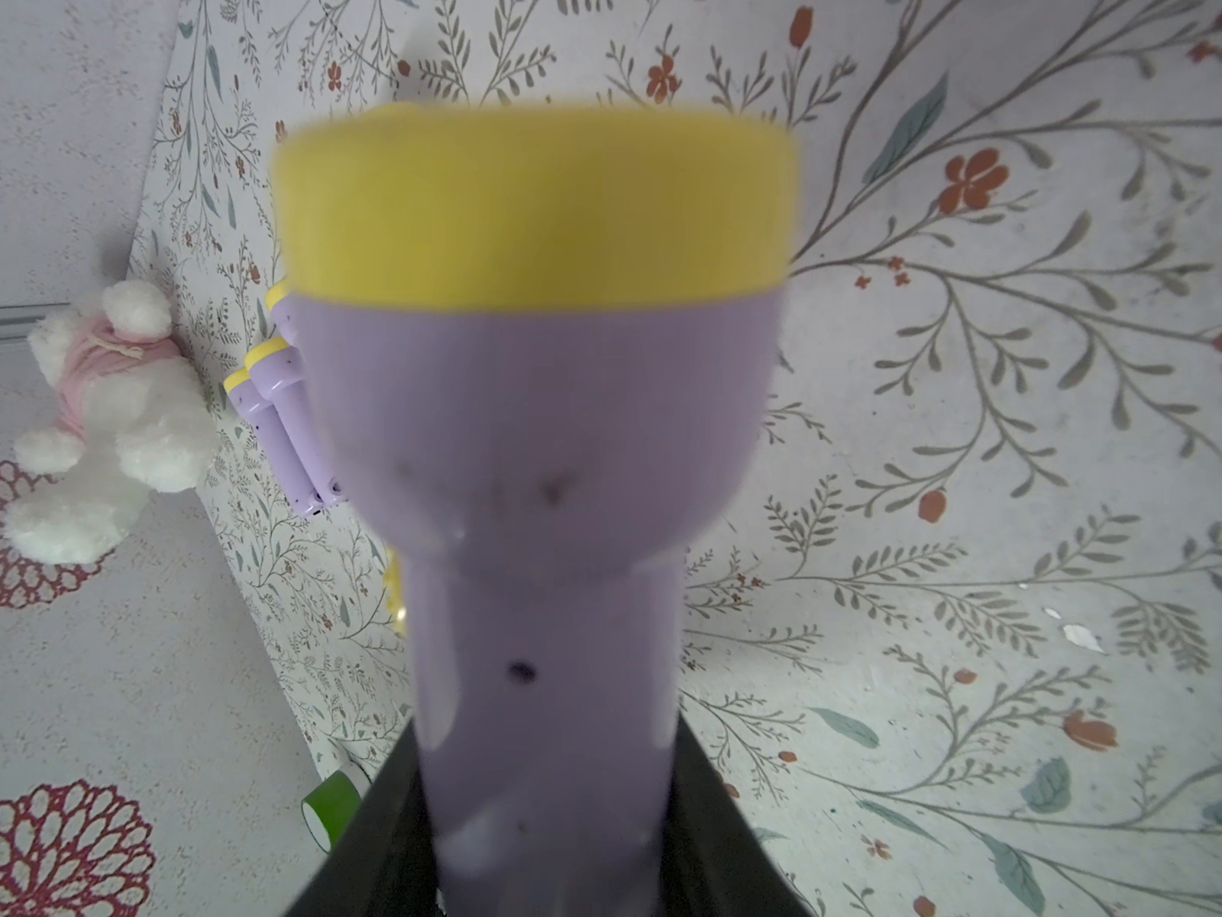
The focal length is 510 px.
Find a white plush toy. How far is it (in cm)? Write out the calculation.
Location: (133, 441)
Edges: (101, 556), (136, 280)
Size in pixels = sqrt((136 - 101)**2 + (556 - 280)**2) = 278 px
Actual size ~ 25.1 cm
Depth = focal length * actual size / size in pixels = 510 * 25.1 / 278 = 46.0 cm
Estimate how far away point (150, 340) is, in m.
0.534
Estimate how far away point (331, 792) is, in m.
0.566
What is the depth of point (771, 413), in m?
0.201
